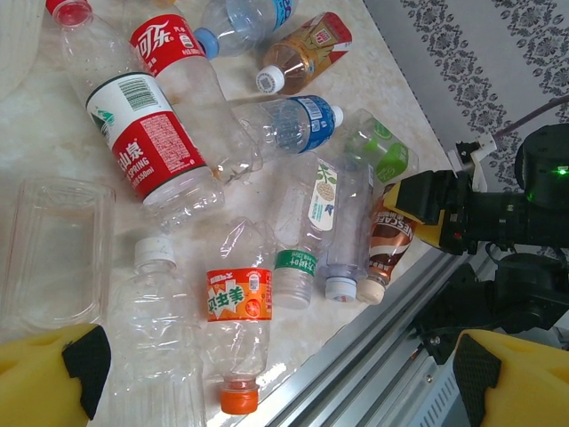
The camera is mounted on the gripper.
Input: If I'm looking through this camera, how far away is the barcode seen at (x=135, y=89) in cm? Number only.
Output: 27.3
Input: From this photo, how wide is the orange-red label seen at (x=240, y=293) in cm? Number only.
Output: 5.3
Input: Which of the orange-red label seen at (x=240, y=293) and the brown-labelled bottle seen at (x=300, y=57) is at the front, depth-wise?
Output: orange-red label
